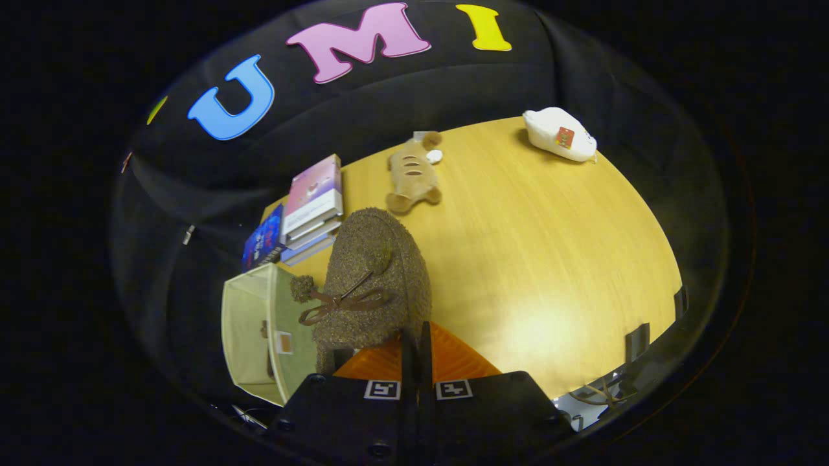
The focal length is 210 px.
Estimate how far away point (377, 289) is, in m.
0.130
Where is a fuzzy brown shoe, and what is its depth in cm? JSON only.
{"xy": [373, 285], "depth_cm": 13.3}
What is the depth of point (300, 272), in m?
0.466
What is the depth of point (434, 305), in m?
0.340
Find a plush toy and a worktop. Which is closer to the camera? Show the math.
Plush toy: at (412, 174), depth ~ 42.0 cm
Worktop: at (538, 258), depth ~ 31.8 cm
Comparison: 31.8 < 42.0
Closer to the camera: worktop
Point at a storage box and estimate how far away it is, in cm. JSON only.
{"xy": [255, 336], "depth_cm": 31.5}
